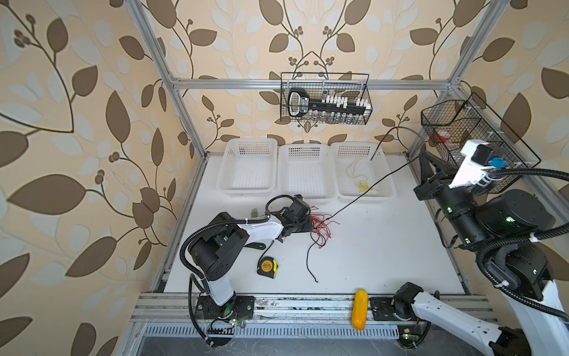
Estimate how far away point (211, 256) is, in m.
0.475
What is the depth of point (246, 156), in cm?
120.4
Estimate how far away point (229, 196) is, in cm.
104.0
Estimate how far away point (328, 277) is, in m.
0.820
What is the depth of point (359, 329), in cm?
70.2
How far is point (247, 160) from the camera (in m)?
1.203
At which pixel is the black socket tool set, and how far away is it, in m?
(300, 103), 0.856 m
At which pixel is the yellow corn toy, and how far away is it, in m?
(360, 302), 0.734 m
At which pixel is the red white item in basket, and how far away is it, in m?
(443, 136), 0.814 m
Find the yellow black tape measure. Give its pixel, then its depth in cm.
(267, 267), 81.3 cm
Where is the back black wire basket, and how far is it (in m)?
(306, 98), 0.834 m
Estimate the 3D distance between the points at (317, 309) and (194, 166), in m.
0.946
